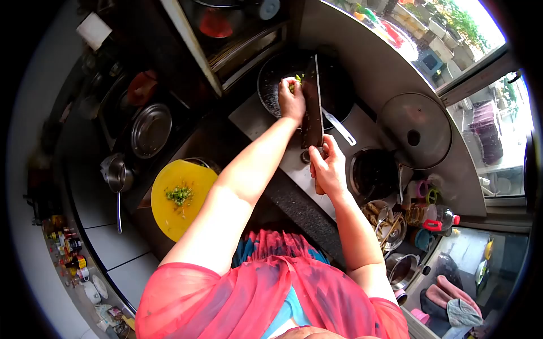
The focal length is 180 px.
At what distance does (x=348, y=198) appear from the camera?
321 millimetres

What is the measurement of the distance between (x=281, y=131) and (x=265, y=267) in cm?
26.3

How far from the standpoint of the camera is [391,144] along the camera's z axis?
59.0cm

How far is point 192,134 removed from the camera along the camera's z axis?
667mm

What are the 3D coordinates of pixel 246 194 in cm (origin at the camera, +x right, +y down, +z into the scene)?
(-4.7, 3.7, 30.9)

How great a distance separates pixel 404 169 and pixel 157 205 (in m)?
1.164

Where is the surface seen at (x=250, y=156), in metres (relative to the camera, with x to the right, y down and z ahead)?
(-0.041, -0.030, 0.319)

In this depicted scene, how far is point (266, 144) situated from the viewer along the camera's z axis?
0.332 metres

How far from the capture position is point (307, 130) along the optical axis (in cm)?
39.2

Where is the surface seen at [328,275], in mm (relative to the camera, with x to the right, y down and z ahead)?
(96, 177, 253)

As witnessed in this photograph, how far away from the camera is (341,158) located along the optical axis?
334 millimetres

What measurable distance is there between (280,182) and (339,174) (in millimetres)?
321

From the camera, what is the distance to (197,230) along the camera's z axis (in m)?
0.227

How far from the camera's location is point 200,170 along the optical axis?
2.128 ft

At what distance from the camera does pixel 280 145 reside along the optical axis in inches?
13.98
